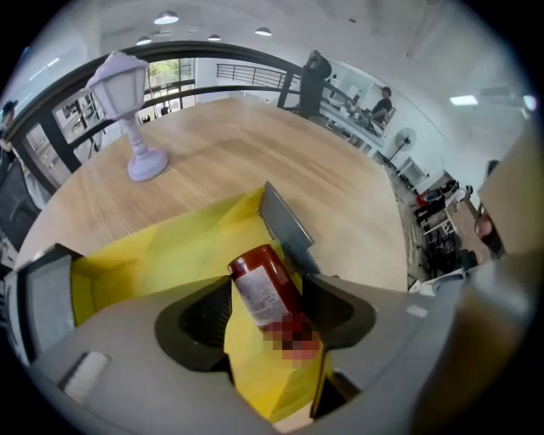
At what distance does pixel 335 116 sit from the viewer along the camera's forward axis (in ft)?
3.10

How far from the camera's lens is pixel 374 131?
101.0 centimetres

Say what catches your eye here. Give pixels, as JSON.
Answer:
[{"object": "small red bottle", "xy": [261, 284]}]
